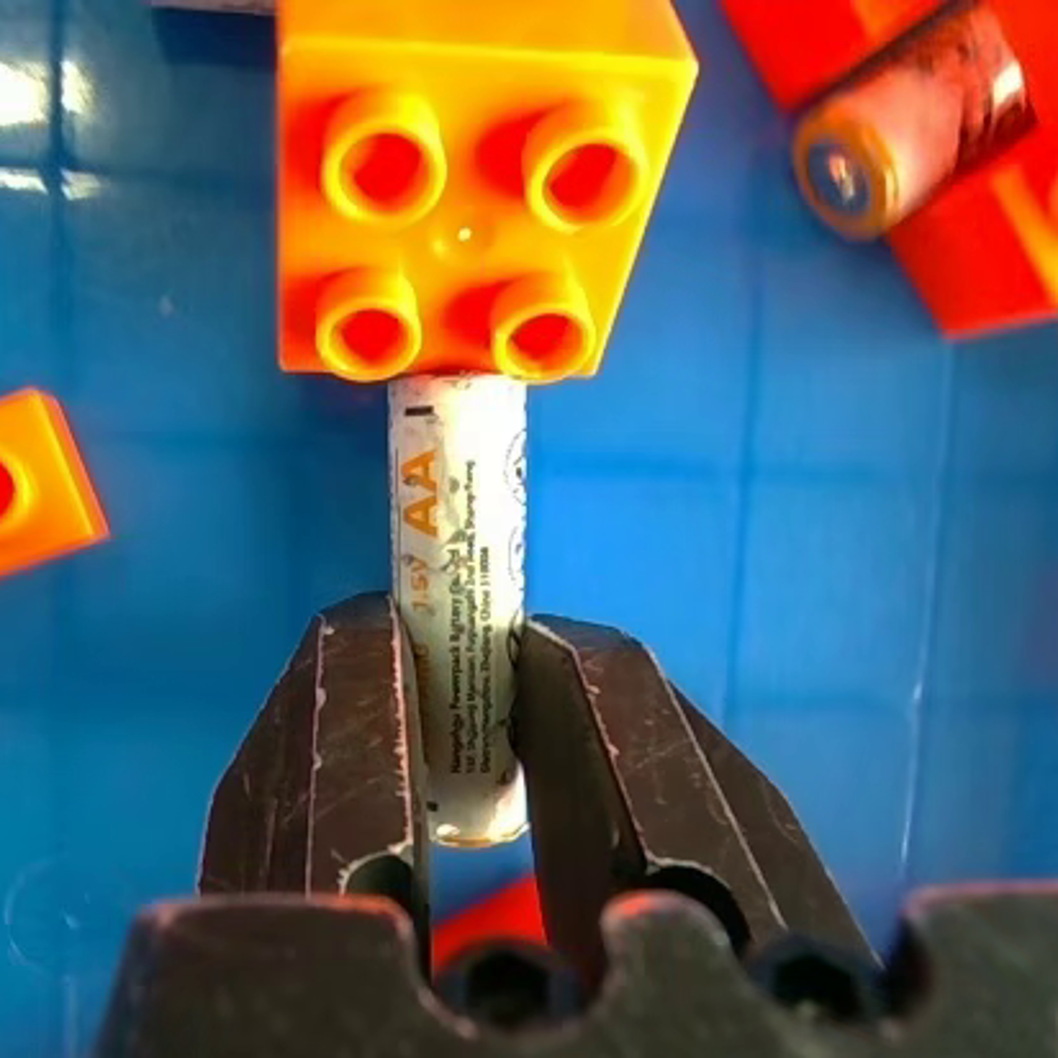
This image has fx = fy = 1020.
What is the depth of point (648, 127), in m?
0.079
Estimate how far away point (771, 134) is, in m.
0.117
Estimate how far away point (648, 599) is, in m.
0.117
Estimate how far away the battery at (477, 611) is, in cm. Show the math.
Actual size ≈ 1.3 cm
Edges: (401, 611), (525, 611)
Size in pixels = 525 - 401 = 124 px
Depth = focal length · actual size / size in pixels = 1020 · 1.3 / 124 = 10.7 cm
